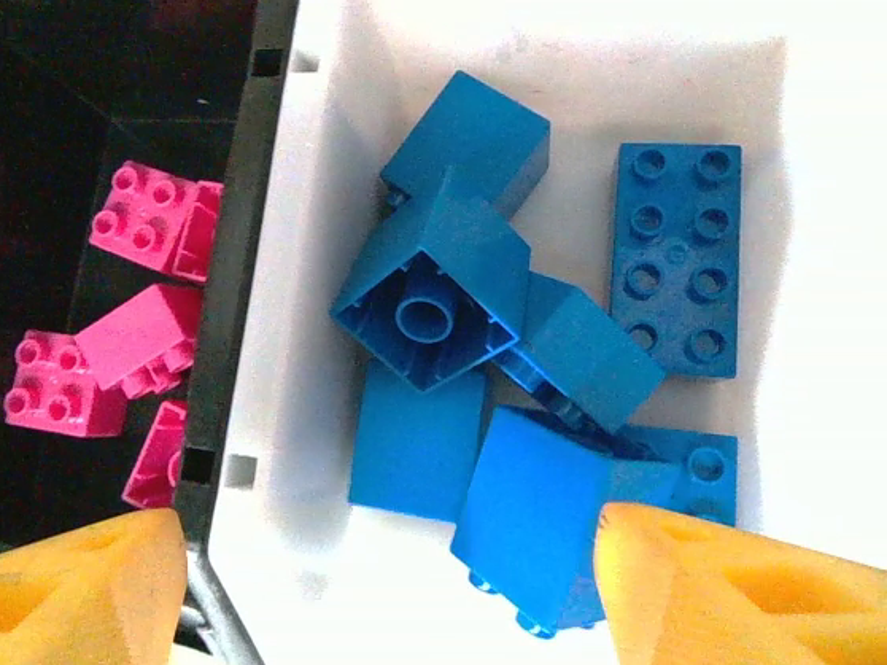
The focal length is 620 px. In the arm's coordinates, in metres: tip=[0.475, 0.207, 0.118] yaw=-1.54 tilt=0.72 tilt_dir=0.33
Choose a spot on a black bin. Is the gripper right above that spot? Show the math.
Black bin: at (234, 239)
Spot straight below the gripper: (453, 506)
Error right in the image ≈ -0.038 m
Error up in the image ≈ 0.058 m
Image right, in the arm's axes = (cos(yaw), sin(yaw)) = (cos(-1.54), sin(-1.54)) = (0.031, -1.000)
Image up, in the arm's axes = (-sin(yaw), cos(yaw)) = (1.000, 0.031)
Move = error right * image right + error up * image up = -0.038 * (0.031, -1.000) + 0.058 * (1.000, 0.031) = (0.057, 0.040) m
Target = tip + move = (0.475, 0.207) + (0.057, 0.040) = (0.532, 0.247) m
Distance to move = sqrt(0.057^2 + 0.040^2) = 0.070 m
Lined up (within 0.02 m)? 0.070 >= 0.02, so no
